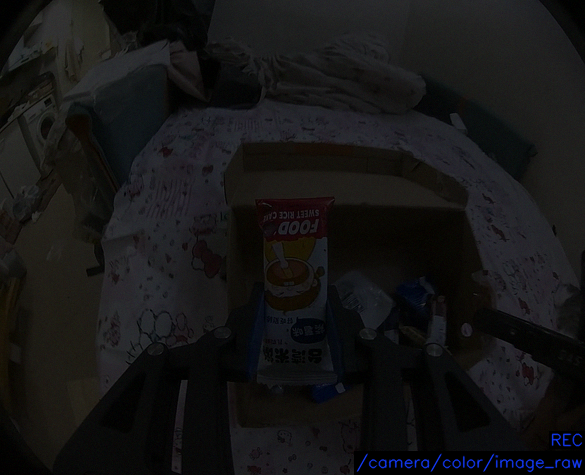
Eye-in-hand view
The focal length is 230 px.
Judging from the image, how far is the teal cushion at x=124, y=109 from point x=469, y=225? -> 64.0 cm.
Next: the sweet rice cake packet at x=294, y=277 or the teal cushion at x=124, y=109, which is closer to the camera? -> The sweet rice cake packet.
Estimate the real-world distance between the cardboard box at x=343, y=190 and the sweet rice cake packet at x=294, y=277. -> 16.2 cm.
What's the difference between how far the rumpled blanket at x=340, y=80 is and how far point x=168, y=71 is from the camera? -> 23.2 cm.
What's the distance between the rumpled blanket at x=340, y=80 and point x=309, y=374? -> 97.9 cm.
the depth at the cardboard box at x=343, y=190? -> 24.5 cm.
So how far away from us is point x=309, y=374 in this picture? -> 10.2 cm.
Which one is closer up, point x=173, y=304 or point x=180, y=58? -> Point x=173, y=304.
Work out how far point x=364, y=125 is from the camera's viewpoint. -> 68.4 cm.
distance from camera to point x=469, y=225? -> 22.1 cm.
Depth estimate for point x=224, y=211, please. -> 36.6 cm.
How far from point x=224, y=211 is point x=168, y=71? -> 61.7 cm.
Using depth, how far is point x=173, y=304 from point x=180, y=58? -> 84.3 cm.
